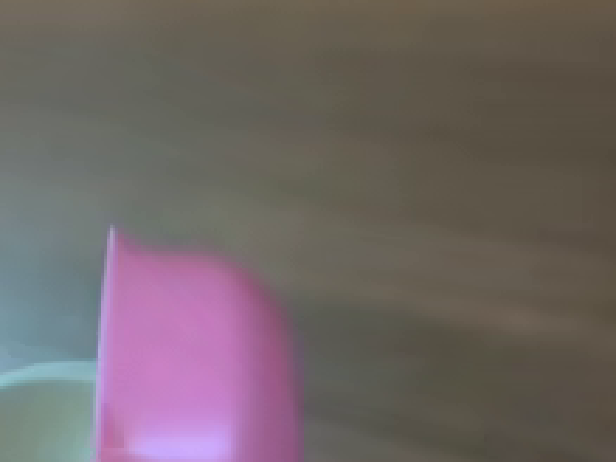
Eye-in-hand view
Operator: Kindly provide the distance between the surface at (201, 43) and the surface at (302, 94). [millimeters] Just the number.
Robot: 68
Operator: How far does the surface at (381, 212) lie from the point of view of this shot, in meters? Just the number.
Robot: 0.413
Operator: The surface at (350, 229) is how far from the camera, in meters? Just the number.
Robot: 0.412
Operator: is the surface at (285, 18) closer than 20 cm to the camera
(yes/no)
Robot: no
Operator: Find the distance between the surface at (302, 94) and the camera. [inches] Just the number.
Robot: 17.8
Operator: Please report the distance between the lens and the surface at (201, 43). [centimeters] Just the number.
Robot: 48.0
